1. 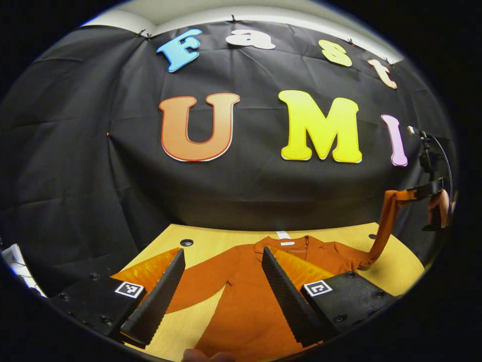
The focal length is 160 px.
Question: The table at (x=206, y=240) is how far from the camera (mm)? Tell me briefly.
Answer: Somewhere near 578 mm.

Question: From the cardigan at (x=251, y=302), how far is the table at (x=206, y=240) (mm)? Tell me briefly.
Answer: Straight line: 353 mm.

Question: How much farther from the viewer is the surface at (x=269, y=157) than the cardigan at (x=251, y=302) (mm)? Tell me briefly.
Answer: Just about 279 mm.

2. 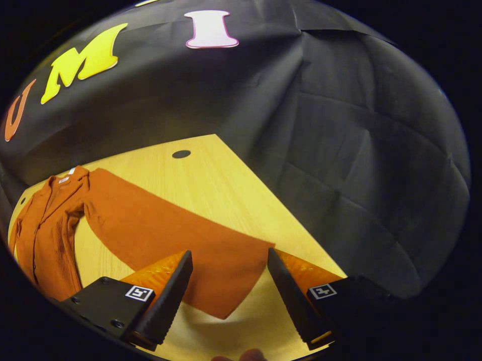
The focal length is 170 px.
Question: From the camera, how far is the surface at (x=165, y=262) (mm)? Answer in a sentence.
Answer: That's 107 mm.

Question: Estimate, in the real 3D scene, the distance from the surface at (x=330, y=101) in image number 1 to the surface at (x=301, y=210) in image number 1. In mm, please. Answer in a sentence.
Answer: That's roughly 506 mm.

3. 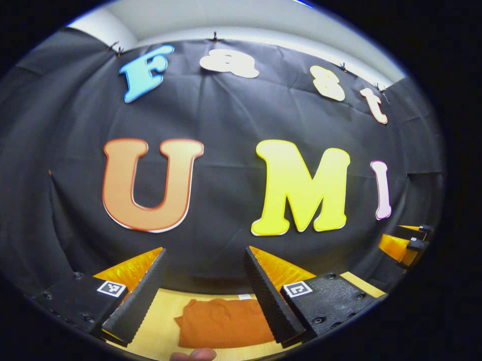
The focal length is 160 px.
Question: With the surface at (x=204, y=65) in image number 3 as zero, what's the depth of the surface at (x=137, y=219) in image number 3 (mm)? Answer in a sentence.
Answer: That's about -74 mm.

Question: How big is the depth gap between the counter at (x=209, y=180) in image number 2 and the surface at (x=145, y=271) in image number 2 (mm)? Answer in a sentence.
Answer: It's 224 mm farther away.

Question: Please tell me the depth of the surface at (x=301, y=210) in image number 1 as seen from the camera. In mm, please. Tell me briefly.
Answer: Looks like 595 mm.

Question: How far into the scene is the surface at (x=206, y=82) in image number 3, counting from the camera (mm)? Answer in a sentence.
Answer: Its depth is about 397 mm.

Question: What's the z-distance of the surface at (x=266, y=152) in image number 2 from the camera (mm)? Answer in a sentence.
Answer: It's 687 mm away.

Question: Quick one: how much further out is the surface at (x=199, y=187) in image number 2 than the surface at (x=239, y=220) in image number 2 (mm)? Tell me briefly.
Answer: About 65 mm.

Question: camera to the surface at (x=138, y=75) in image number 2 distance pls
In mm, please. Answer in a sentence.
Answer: I'd say 302 mm.

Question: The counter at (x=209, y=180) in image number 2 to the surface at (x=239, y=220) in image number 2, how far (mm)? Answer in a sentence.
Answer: It's about 123 mm.

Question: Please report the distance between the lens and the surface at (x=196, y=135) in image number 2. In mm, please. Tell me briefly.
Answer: Roughly 550 mm.

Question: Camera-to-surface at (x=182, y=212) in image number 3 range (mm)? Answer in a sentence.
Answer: It's about 340 mm away.

